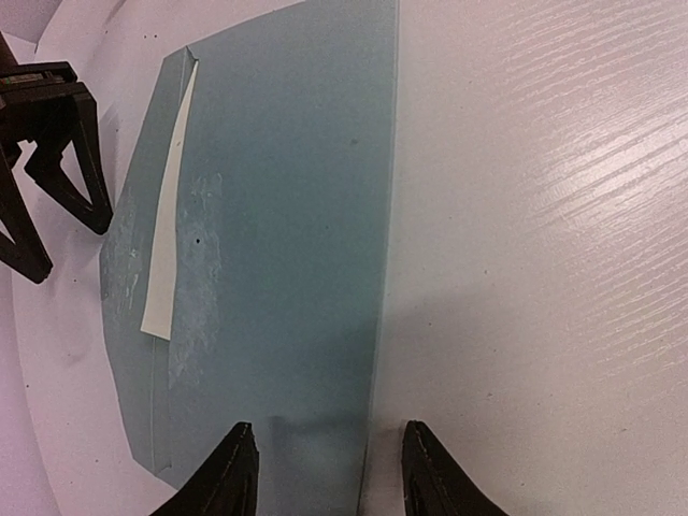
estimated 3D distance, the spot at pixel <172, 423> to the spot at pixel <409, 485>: 11.4cm
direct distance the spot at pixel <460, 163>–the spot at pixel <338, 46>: 6.0cm
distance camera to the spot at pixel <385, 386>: 9.9cm
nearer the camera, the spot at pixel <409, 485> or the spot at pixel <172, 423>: the spot at pixel <409, 485>
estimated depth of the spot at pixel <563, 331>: 7.7cm
